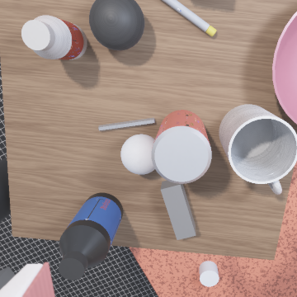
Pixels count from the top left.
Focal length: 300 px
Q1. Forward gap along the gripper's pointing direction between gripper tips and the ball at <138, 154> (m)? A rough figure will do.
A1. approx. 0.28 m

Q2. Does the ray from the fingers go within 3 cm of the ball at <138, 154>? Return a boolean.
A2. false

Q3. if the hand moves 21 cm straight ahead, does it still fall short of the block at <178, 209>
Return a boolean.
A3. true

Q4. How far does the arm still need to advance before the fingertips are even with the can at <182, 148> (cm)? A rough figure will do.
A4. approx. 22 cm

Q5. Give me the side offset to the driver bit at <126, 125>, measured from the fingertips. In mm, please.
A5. 85 mm left

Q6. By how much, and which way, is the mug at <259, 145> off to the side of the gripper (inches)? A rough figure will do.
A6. 4 in right

